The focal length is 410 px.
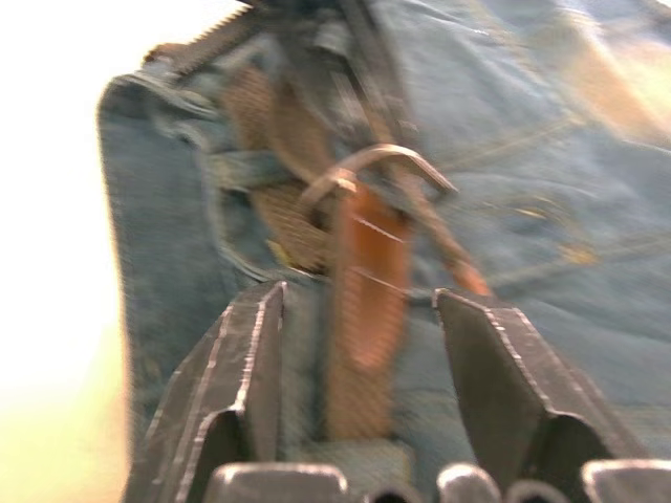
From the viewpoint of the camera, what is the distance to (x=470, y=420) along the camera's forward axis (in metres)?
0.081

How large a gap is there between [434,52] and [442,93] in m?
0.037

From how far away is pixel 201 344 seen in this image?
0.228ft

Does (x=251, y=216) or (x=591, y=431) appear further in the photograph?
(x=251, y=216)

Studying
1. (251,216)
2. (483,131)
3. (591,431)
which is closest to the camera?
(591,431)

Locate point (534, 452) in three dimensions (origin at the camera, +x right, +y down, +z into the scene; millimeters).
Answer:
(30, 31, 62)

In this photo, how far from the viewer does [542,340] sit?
0.233 ft

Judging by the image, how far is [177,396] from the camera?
61 mm

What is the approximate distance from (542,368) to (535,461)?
14mm

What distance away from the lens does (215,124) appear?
19.6 centimetres

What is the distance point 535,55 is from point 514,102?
0.175 feet

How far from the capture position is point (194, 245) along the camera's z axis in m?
0.167

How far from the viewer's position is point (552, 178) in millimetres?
228

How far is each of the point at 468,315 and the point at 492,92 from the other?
218 mm

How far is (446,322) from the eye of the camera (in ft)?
0.321

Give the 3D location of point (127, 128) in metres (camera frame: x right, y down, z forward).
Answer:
(-0.098, -0.057, 0.193)

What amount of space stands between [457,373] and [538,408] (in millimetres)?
29

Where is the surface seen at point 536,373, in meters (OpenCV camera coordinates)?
(0.032, 0.020, 0.064)

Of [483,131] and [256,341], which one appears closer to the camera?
[256,341]

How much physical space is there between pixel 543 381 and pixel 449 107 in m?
0.215

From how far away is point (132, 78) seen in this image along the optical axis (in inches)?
7.58

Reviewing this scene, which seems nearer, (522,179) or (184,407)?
(184,407)

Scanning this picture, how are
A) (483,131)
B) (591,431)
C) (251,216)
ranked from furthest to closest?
(483,131) → (251,216) → (591,431)
